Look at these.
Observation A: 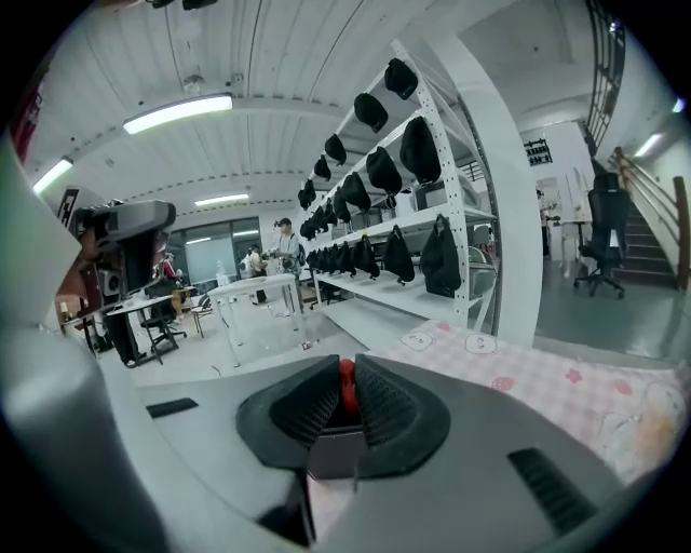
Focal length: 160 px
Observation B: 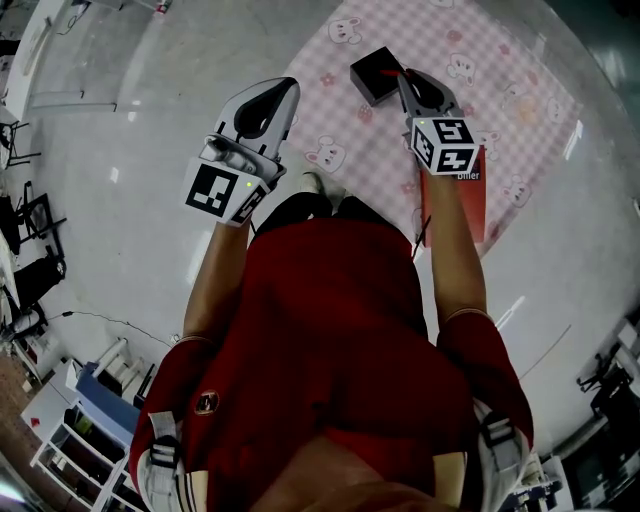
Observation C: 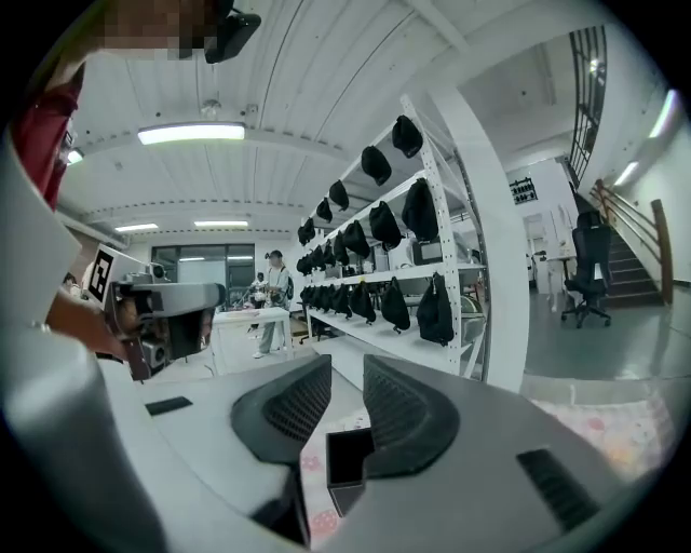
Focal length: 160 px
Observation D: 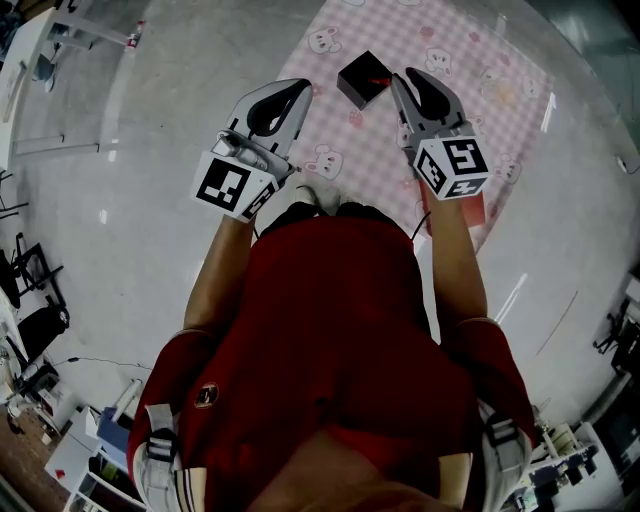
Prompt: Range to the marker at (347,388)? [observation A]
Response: 0.10 m

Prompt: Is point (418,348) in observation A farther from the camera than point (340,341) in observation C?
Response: No

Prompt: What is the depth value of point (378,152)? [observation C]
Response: 0.82 m

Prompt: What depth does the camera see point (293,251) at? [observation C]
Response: 5.12 m

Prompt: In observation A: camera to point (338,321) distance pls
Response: 1.96 m

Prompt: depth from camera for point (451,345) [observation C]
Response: 0.56 m

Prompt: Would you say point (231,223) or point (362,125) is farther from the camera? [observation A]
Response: Point (231,223)

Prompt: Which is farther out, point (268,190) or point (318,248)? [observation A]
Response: Point (268,190)

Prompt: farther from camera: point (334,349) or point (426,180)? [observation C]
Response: Point (334,349)

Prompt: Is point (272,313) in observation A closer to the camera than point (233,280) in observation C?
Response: Yes

